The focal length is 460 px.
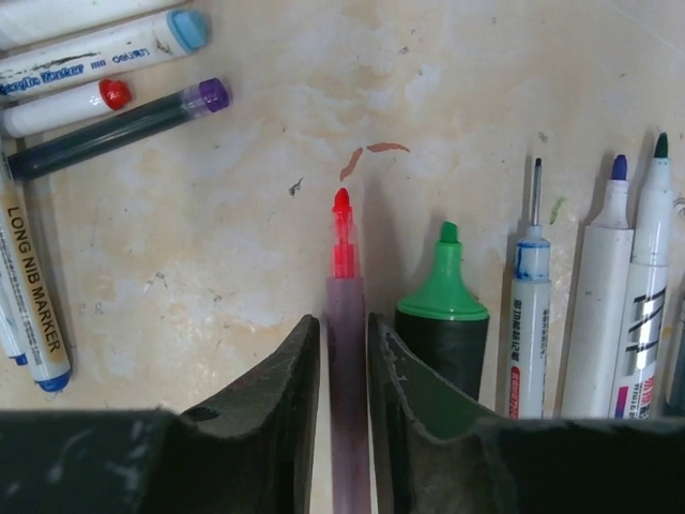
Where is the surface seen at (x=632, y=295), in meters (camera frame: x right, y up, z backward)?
(0.082, -0.011, -0.128)

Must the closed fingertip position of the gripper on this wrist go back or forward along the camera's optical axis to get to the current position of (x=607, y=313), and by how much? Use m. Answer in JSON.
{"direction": "back", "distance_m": 0.020}

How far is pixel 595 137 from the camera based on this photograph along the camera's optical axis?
0.429ft

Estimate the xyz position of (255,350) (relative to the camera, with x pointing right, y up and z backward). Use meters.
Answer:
(-0.030, -0.032, -0.161)

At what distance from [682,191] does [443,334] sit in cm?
8.0

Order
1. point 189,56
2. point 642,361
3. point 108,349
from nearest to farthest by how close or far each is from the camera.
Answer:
point 642,361 → point 189,56 → point 108,349

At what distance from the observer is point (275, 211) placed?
152mm

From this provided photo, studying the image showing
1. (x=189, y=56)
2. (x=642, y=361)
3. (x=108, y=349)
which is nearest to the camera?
(x=642, y=361)

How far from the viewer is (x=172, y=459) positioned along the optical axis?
0.109ft

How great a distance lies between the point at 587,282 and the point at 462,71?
7.2 centimetres

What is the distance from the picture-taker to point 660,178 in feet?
0.415

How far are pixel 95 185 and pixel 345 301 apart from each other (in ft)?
0.320

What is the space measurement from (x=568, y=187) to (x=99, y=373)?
175 millimetres

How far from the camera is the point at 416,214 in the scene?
144 mm

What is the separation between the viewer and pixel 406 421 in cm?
6.9

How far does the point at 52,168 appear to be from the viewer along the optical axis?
0.523ft

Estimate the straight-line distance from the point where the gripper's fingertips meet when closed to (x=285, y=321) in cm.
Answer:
2.2

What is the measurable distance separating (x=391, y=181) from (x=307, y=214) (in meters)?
0.029

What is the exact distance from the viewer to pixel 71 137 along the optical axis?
0.508 feet

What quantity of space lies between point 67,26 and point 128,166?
0.046 meters

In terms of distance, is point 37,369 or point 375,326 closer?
point 375,326

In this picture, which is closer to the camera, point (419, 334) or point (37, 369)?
point (419, 334)

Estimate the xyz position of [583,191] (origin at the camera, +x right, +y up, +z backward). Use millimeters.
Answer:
(71, 19, -133)

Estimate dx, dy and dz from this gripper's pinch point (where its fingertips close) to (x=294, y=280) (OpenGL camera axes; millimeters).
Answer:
(-17, 14, -5)

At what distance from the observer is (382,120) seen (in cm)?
14.1

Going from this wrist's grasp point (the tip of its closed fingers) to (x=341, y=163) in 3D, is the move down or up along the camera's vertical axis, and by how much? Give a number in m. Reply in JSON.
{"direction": "up", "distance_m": 0.051}

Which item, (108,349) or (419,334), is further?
(108,349)
